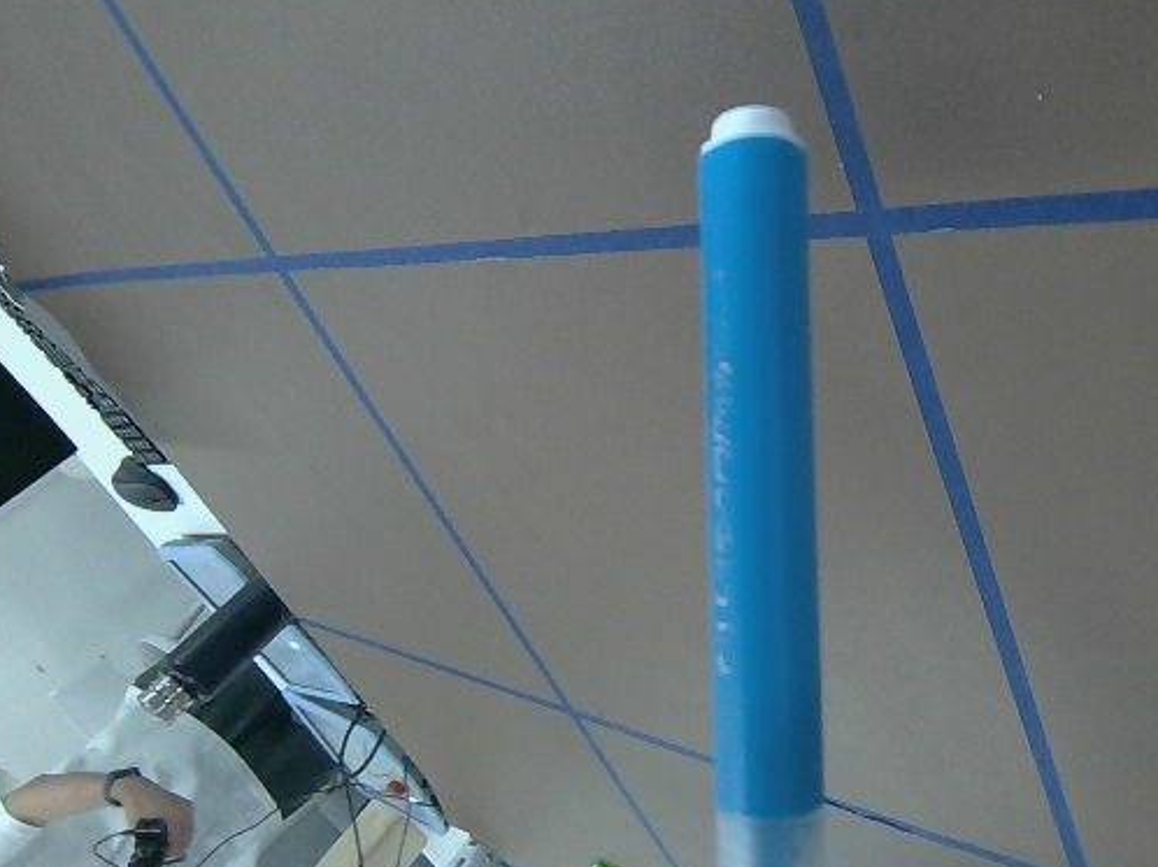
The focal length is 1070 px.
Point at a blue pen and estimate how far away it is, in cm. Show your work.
Location: (756, 528)
Edges: (709, 561), (816, 558)
Size in pixels = sqrt((816 - 709)^2 + (561 - 558)^2) = 107 px
Actual size ≈ 1.4 cm
Depth = focal length * actual size / size in pixels = 1070 * 1.4 / 107 = 14.0 cm
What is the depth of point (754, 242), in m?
0.140
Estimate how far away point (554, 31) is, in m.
0.394
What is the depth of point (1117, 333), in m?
0.346
